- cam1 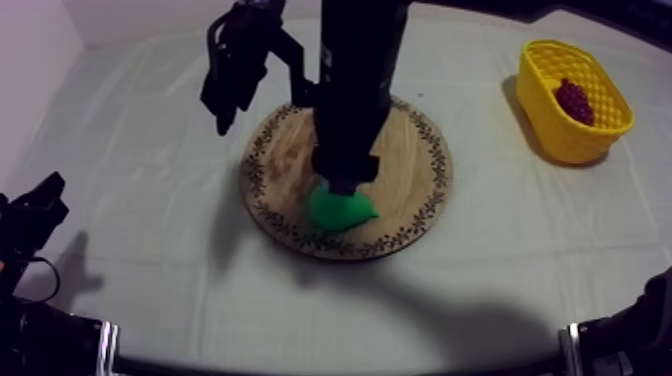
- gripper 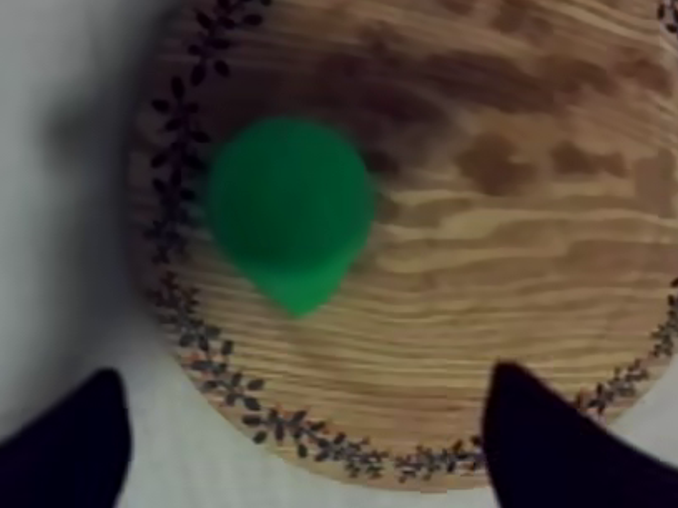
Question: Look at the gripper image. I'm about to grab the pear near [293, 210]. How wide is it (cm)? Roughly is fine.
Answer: 6

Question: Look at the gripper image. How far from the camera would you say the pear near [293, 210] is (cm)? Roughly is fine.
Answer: 21

